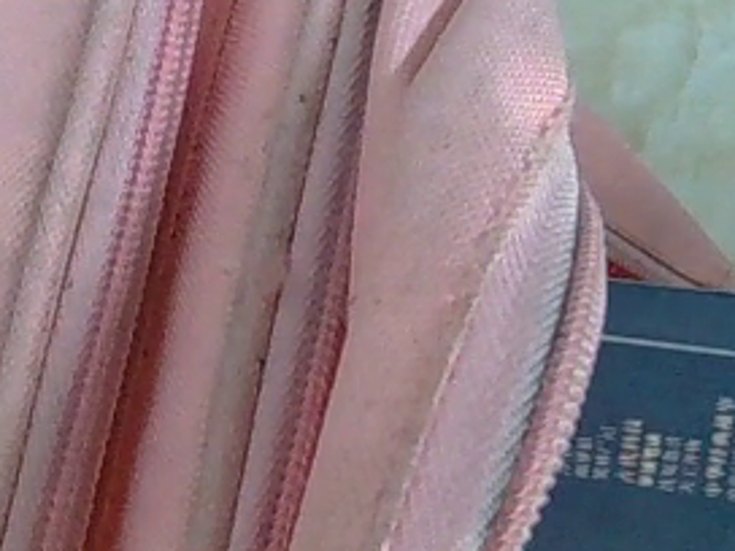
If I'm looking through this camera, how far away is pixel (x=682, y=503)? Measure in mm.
174 mm

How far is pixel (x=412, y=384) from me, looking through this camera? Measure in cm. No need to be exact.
9 cm

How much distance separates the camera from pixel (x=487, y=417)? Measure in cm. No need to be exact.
9 cm

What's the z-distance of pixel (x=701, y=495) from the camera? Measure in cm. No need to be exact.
17 cm

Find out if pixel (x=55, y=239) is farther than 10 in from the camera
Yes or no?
no

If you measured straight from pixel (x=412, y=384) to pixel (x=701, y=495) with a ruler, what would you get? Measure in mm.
104 mm

